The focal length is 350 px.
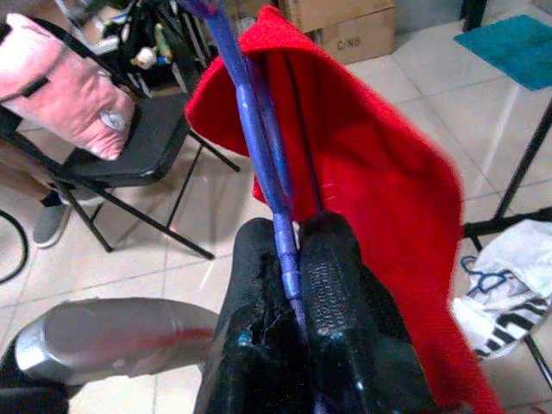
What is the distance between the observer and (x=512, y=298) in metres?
0.770

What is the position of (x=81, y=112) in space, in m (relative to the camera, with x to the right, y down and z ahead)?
(-0.508, -0.233, 0.886)

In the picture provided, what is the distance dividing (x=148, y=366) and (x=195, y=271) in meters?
0.647

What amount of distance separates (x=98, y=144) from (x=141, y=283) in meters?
0.445

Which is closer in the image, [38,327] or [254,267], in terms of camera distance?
[254,267]

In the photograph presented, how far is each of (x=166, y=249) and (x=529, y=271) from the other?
100.5 centimetres

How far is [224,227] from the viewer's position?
3.803 ft

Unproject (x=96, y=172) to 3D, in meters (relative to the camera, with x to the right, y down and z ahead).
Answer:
(-0.488, -0.083, 0.922)

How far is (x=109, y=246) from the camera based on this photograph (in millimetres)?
1232

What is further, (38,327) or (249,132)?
(38,327)

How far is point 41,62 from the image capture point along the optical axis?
0.813 meters

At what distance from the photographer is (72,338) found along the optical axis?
0.374 meters

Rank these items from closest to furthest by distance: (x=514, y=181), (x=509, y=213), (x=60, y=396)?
1. (x=60, y=396)
2. (x=514, y=181)
3. (x=509, y=213)

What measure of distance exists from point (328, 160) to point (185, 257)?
1.037m

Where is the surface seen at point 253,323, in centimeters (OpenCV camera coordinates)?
(-0.4, 2.1, 6.1)

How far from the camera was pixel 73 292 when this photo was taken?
1.130 meters

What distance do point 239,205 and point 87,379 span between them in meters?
0.858

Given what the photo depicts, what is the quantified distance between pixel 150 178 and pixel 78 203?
317 mm

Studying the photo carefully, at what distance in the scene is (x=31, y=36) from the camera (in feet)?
2.621

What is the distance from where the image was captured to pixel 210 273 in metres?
1.040

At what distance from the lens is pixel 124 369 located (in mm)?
402

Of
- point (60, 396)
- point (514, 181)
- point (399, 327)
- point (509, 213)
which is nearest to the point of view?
point (399, 327)
